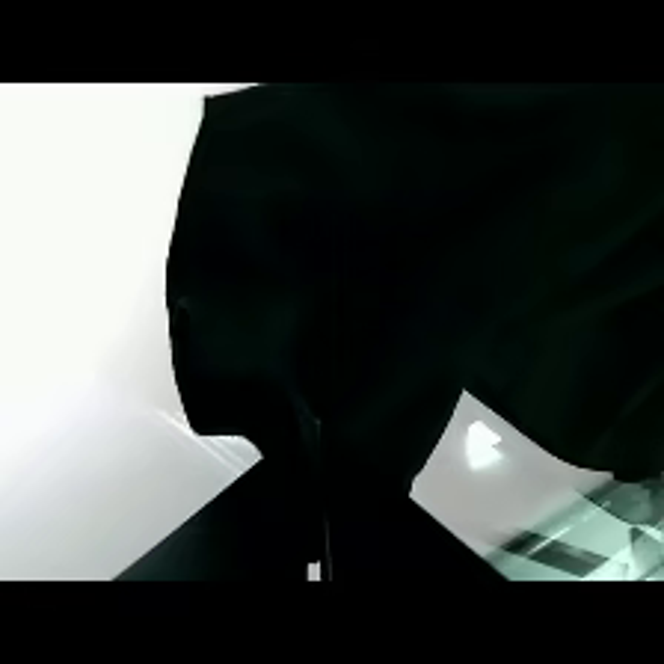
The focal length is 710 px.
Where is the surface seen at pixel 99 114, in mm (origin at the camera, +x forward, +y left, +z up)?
(171, 50, 55)

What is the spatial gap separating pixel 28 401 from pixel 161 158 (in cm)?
7.2

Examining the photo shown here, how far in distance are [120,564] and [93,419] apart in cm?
4.9

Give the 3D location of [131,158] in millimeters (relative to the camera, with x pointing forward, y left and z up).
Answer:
(179, 45, 47)

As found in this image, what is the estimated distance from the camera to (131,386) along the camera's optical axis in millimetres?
200

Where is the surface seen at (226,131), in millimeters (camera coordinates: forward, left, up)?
(194, 23, 58)

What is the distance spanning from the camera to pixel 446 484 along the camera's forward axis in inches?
11.76

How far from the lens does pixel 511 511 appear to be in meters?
0.337

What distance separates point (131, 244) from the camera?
18.6 centimetres

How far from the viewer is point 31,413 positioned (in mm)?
185

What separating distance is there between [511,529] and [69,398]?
0.762ft

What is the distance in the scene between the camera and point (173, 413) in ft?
0.691

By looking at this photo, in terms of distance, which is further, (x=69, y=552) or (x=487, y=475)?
(x=487, y=475)

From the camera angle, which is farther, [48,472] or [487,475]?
[487,475]

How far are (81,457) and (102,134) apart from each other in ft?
0.286

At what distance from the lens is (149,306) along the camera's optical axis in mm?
195

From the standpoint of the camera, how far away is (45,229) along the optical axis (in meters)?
0.173

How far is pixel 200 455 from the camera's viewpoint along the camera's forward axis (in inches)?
8.66

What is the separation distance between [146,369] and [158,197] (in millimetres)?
48
